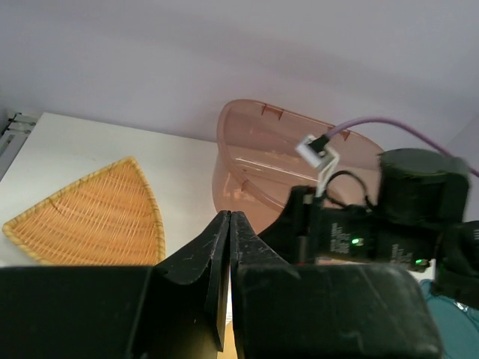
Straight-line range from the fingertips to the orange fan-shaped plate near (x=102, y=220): 16 in.
